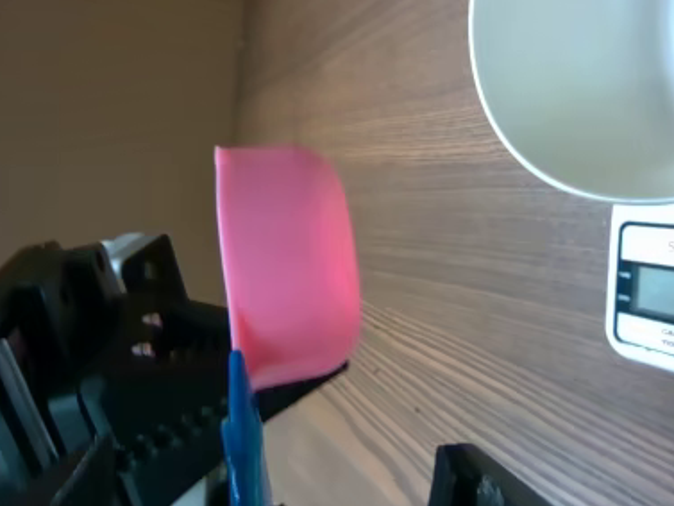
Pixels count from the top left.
max dimension of the scoop at pixel (281, 202) - 6.4cm.
the scoop at pixel (281, 202) width (real) - 3.5cm.
the scoop at pixel (281, 202) distance from viewpoint - 15.3cm.
